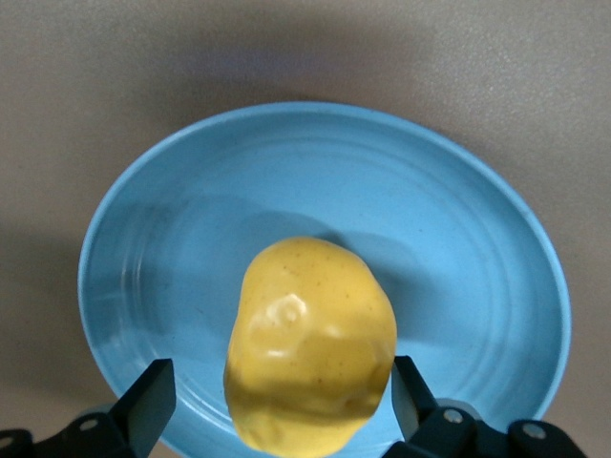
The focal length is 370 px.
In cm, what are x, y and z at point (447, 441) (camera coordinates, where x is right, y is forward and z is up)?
(3.6, 9.4, -5.4)

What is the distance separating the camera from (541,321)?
138 millimetres

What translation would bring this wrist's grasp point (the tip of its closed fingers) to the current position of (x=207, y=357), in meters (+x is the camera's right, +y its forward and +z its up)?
(-0.039, 0.018, -0.003)

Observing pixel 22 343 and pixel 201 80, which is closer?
pixel 201 80

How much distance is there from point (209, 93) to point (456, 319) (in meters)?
0.13

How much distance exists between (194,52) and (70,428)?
0.414 feet

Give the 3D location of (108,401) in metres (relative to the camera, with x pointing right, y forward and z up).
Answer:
(-0.118, 0.217, -0.101)

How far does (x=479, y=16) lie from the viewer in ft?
0.38

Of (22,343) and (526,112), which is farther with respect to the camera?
(22,343)

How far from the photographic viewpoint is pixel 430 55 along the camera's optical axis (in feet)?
0.41

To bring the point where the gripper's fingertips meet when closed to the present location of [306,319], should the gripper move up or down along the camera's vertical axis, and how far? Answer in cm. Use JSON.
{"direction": "up", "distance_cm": 3.0}

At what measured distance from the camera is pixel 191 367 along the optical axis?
0.609 feet

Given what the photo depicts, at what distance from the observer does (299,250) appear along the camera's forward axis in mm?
132

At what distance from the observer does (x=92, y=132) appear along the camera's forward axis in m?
0.15

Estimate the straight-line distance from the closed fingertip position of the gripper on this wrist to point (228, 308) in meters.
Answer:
0.04

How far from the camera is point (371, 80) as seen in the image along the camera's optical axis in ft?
0.42

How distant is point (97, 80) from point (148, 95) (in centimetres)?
2.1

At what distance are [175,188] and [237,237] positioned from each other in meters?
0.03

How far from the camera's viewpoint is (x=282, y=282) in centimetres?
12.7

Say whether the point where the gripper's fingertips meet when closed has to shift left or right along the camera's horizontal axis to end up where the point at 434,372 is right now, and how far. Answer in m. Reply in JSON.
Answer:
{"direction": "right", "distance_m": 0.068}

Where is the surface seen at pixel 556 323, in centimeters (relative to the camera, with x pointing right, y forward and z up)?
(9.1, 13.4, -3.4)

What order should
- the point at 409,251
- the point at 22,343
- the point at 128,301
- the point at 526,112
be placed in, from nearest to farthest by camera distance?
1. the point at 526,112
2. the point at 409,251
3. the point at 128,301
4. the point at 22,343

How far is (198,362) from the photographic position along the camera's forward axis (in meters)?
0.18

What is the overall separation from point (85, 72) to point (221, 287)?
102mm

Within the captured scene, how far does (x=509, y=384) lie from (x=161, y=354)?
0.525ft

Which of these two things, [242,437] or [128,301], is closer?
[242,437]

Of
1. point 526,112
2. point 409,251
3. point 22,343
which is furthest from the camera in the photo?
point 22,343
